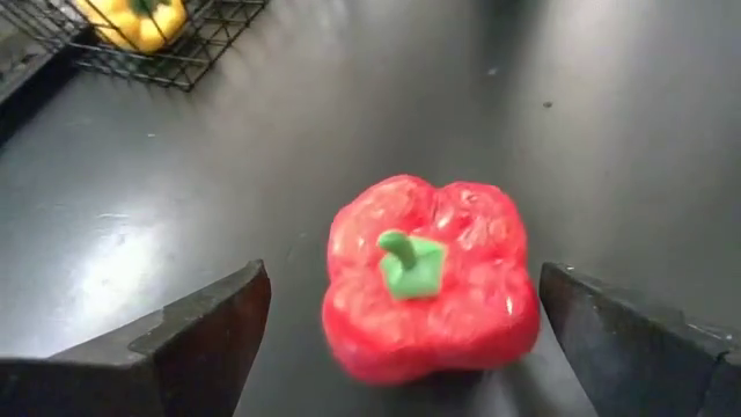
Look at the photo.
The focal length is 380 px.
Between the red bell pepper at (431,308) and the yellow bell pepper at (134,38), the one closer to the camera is the red bell pepper.
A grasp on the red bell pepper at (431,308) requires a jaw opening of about 2.2in.
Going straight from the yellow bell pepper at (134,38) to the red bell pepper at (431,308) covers 14.0in.
